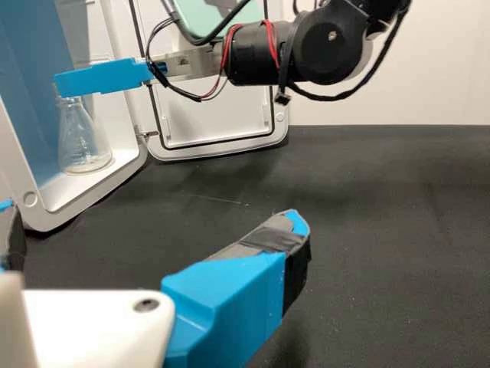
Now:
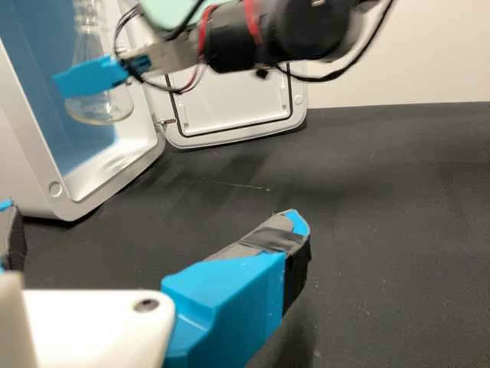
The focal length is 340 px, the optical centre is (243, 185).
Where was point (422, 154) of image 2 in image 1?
[396, 174]
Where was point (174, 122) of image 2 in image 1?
[157, 134]
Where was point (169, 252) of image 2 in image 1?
[144, 266]
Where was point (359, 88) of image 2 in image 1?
[339, 108]
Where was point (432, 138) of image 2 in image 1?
[406, 158]
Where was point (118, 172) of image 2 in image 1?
[96, 184]
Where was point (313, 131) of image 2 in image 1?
[294, 147]
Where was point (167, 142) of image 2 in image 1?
[149, 154]
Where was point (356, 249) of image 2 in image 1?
[328, 266]
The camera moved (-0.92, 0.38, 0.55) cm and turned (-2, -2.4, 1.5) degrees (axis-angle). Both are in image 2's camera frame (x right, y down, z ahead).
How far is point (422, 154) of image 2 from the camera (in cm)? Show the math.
Match in image 1: (396, 174)
Lens distortion: small
With the camera's turn undone = (396, 174) rotated by (2, 2.4, -1.5) degrees = (413, 157)
Shift in x = 413 − 422 = -9 px, too small to triangulate
Estimated depth ≈ 49.3 cm
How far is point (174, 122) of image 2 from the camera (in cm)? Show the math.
Match in image 1: (157, 134)
Lens distortion: small
With the camera's turn undone = (157, 134) rotated by (2, 2.4, -1.5) degrees = (170, 124)
Shift in x = 170 − 174 = -4 px, too small to triangulate
Estimated depth ≈ 61.7 cm
